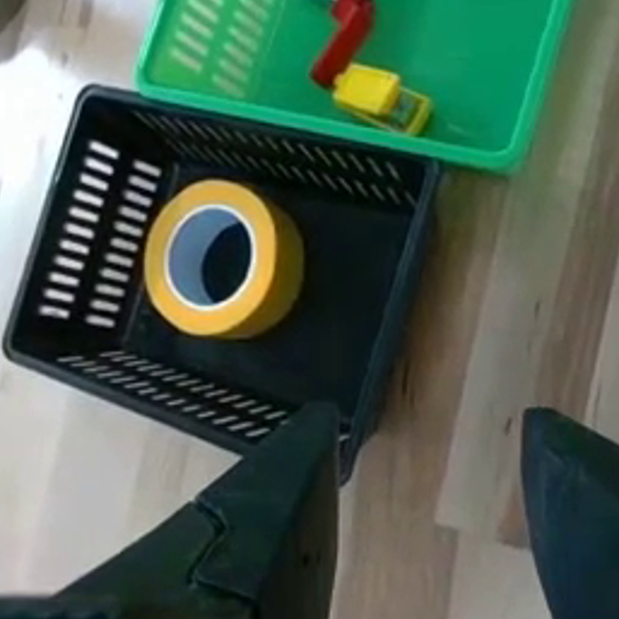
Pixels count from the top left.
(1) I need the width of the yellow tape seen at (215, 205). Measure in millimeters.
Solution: I'd estimate 65 mm.
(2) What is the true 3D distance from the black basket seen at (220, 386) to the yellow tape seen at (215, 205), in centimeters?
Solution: About 7 cm, straight-line.
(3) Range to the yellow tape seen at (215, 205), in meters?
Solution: Depth: 0.31 m.
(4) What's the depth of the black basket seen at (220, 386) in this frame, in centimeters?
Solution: Depth: 32 cm.
